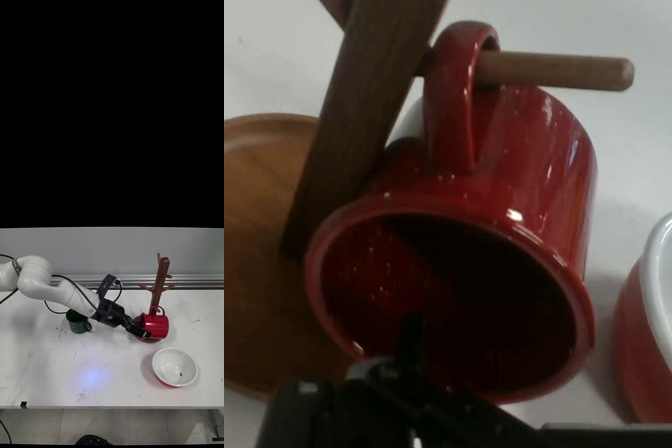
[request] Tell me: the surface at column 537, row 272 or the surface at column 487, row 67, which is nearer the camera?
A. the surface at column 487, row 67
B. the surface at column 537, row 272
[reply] A. the surface at column 487, row 67
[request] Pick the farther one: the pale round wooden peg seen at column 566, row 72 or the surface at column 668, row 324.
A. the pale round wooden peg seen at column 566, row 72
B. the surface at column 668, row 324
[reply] B. the surface at column 668, row 324
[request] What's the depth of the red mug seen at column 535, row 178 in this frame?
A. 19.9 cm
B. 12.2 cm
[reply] A. 19.9 cm
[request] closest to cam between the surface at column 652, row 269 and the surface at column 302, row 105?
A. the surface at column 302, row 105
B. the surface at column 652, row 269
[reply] B. the surface at column 652, row 269
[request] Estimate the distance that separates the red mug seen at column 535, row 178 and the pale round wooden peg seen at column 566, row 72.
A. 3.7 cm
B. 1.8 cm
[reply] A. 3.7 cm
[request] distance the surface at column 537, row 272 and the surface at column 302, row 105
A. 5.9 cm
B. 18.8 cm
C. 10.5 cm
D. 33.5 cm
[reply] B. 18.8 cm
